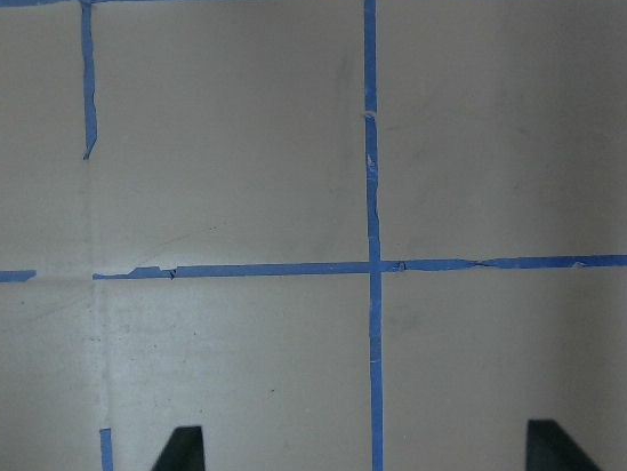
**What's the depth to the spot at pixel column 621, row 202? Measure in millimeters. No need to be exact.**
Roughly 457 mm from the viewpoint.

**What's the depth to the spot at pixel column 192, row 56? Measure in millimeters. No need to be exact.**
Roughly 460 mm from the viewpoint.

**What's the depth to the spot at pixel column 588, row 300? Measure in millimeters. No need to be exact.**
Roughly 463 mm from the viewpoint.

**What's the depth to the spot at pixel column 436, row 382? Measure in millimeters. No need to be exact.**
Roughly 472 mm from the viewpoint.

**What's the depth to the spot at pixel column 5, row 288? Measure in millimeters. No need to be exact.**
Roughly 479 mm from the viewpoint.

